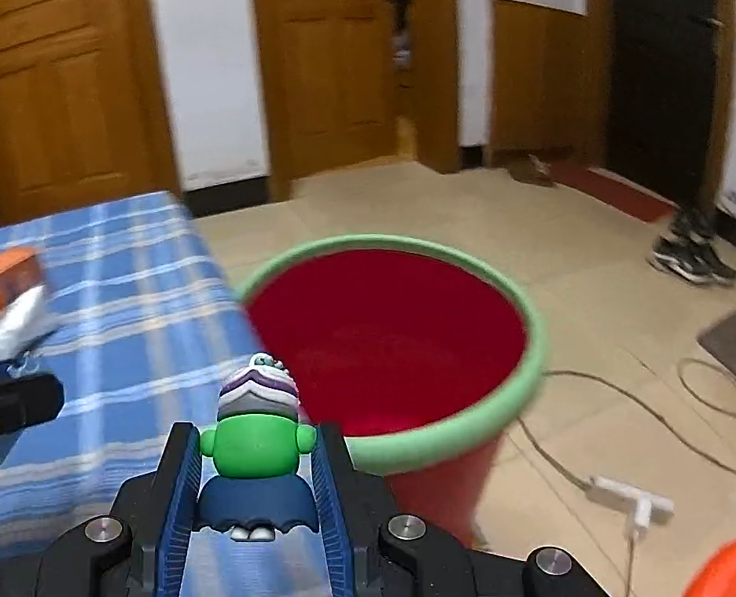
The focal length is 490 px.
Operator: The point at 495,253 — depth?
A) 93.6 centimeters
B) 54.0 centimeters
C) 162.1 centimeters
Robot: C
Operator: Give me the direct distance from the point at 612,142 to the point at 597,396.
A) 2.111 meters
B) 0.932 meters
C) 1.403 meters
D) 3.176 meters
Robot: A
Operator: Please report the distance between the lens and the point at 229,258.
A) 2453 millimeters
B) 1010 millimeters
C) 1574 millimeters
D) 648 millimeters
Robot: C
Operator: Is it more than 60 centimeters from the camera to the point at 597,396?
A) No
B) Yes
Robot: B
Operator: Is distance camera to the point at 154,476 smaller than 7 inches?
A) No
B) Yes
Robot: B
